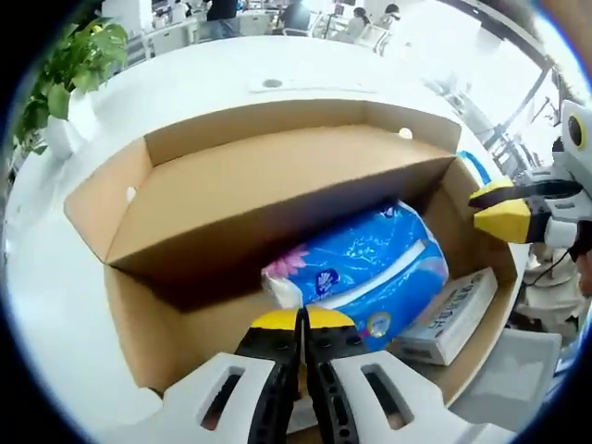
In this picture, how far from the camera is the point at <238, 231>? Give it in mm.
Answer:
96 millimeters
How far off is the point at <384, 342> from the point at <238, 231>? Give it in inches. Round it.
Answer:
5 inches
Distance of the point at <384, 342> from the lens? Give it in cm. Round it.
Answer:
11 centimeters
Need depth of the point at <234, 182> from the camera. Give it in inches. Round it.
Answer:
4 inches
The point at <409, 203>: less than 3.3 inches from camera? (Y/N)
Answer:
N
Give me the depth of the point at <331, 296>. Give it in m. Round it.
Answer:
0.13 meters
